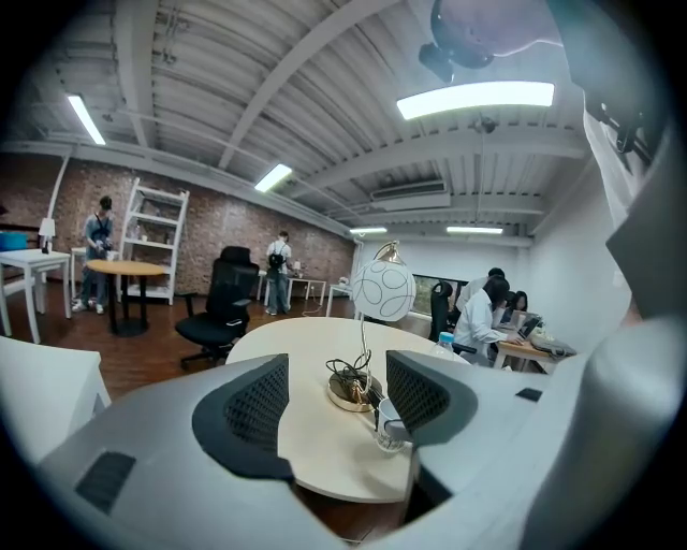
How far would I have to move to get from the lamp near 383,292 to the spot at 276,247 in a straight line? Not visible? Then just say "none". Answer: Roughly 330 cm
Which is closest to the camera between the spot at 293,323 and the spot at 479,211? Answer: The spot at 293,323
